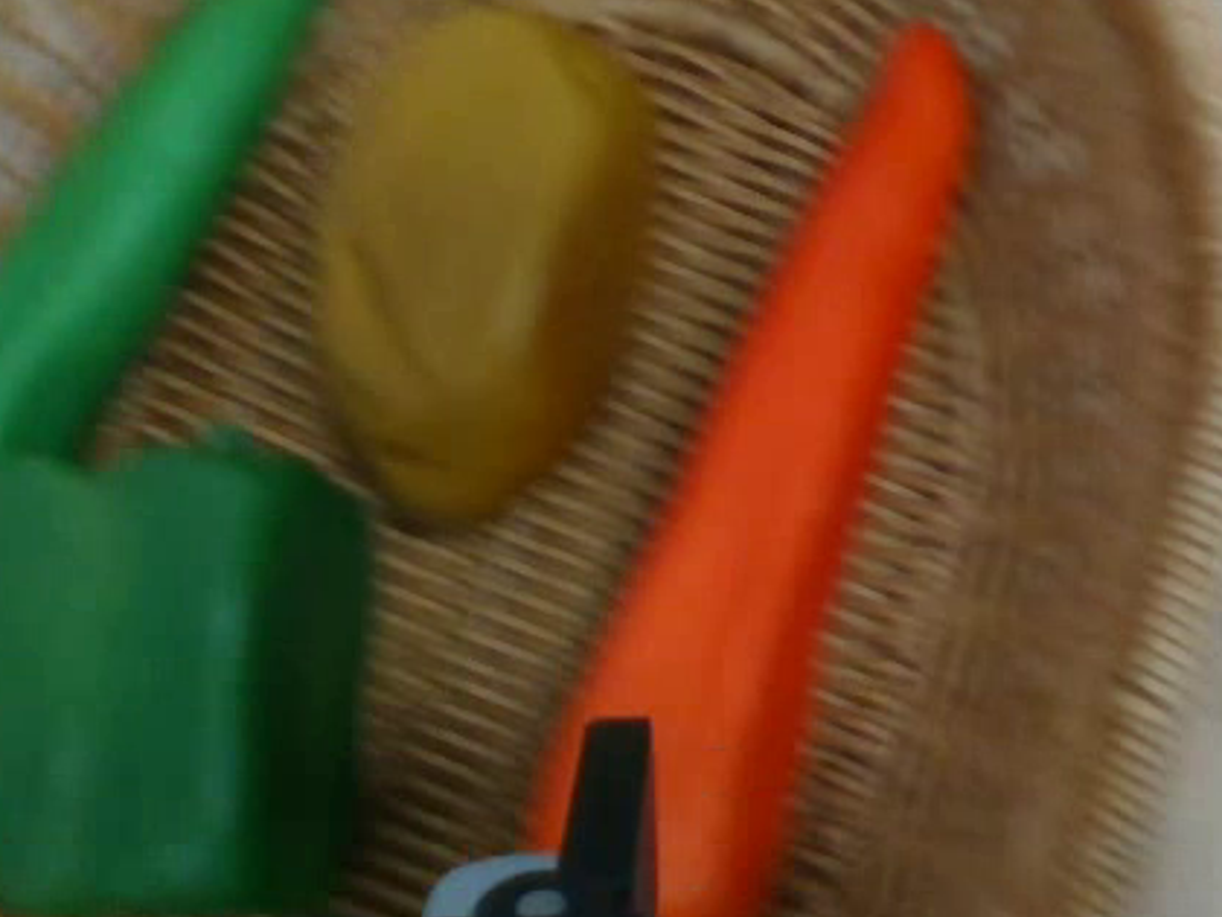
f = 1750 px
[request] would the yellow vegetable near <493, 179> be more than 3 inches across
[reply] No
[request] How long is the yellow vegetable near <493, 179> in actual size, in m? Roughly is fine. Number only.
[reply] 0.09
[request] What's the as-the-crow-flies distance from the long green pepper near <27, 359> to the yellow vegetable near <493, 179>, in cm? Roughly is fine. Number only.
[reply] 10
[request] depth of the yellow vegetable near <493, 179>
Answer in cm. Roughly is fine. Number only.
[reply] 30
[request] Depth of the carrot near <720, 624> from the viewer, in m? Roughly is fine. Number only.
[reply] 0.30
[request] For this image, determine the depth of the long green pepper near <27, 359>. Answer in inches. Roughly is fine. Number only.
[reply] 13
